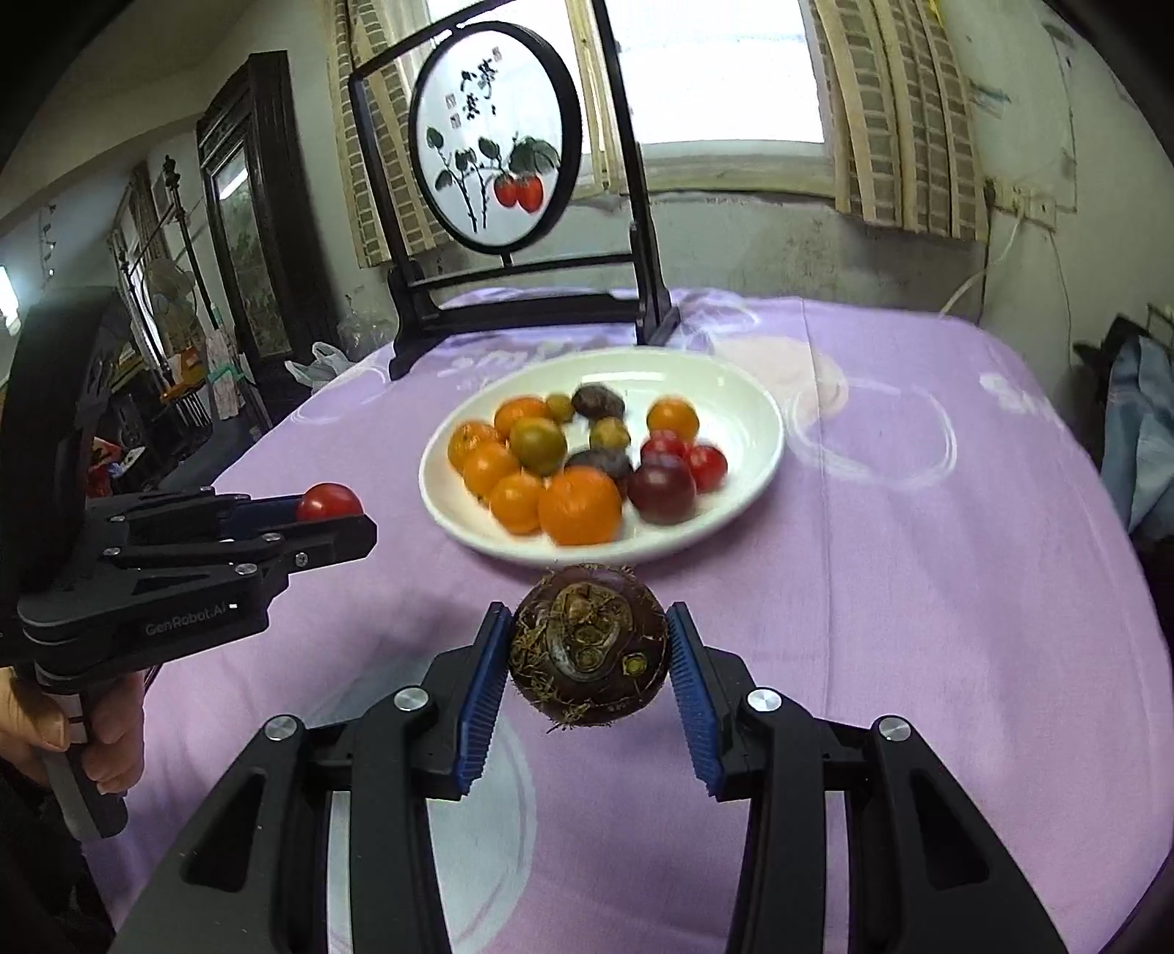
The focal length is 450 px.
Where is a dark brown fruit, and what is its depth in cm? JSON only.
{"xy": [588, 641], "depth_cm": 10.4}
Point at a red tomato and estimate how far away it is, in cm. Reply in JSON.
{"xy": [328, 501], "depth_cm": 15.9}
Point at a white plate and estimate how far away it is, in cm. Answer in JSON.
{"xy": [739, 415], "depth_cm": 31.9}
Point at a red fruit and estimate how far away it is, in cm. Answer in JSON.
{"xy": [532, 187], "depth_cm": 37.7}
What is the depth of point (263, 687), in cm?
21.6
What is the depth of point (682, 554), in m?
0.25
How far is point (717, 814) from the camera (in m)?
0.14
